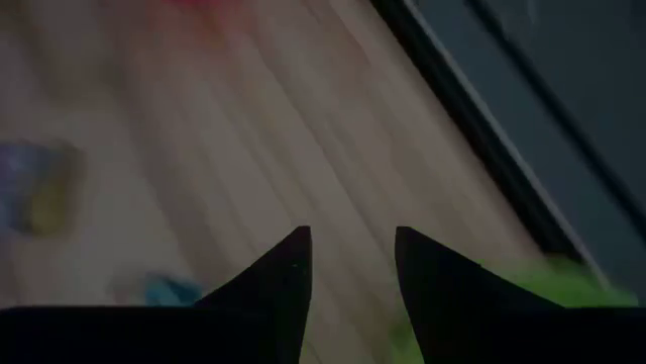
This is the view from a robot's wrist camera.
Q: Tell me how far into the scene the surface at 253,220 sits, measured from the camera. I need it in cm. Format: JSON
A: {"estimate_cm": 27.9}
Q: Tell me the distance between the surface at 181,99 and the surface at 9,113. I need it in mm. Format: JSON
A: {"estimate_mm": 139}
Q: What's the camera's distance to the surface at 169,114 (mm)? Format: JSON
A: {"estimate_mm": 293}
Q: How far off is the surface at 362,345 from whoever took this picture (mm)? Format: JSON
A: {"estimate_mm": 264}
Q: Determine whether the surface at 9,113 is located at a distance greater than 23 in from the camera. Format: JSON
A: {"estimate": false}
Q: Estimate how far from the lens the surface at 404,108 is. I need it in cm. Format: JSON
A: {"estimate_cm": 32.5}
